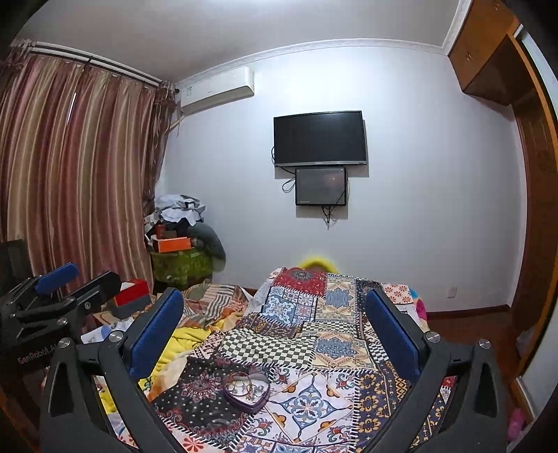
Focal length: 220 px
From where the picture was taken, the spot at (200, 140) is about 1.987 meters away.
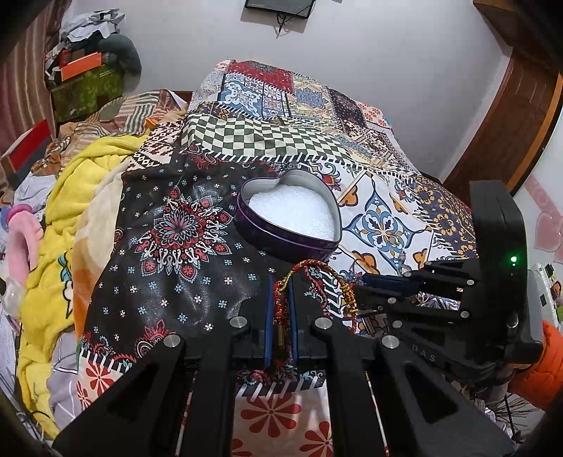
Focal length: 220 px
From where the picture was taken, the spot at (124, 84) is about 1.030 meters away.
